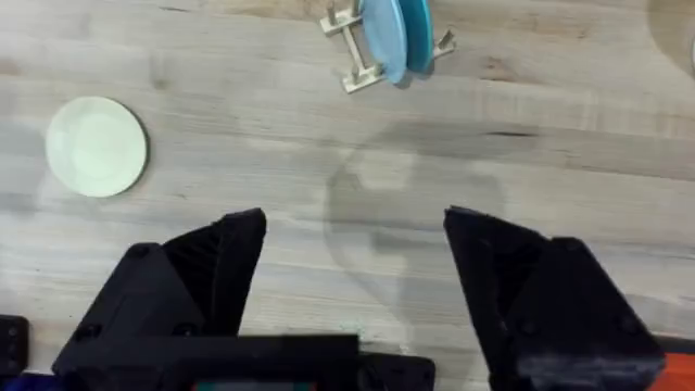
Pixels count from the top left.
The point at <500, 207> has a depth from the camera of 46.2 centimeters.
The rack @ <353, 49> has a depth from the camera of 44.0 centimeters.
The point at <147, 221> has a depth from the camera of 47.0 centimeters.
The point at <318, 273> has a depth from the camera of 47.3 centimeters.
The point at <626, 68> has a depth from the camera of 44.7 centimeters.
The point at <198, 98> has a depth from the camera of 45.6 centimeters.
